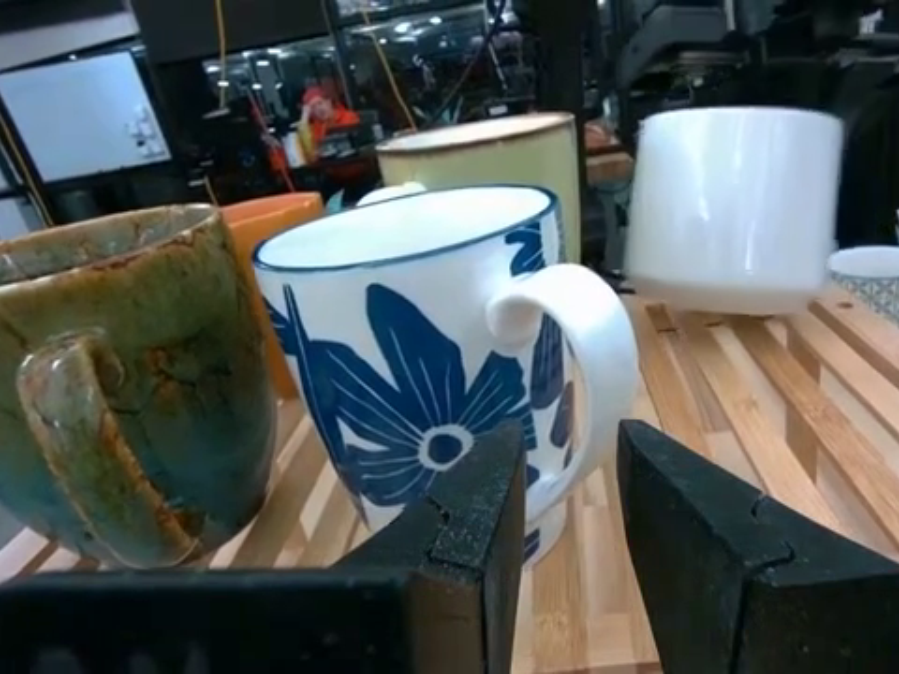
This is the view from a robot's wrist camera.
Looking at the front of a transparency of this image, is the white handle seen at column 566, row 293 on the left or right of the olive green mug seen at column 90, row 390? right
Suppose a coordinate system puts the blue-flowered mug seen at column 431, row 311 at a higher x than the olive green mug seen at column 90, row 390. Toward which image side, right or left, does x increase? right
